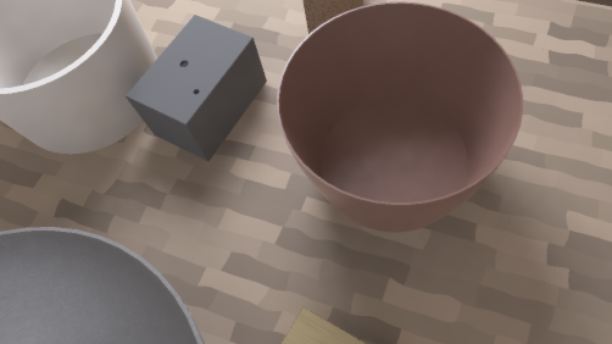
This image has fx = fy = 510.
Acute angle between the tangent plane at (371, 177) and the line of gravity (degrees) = 90
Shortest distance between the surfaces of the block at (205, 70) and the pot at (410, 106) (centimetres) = 6.1
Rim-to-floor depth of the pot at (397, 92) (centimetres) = 8.9
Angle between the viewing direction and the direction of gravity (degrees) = 28
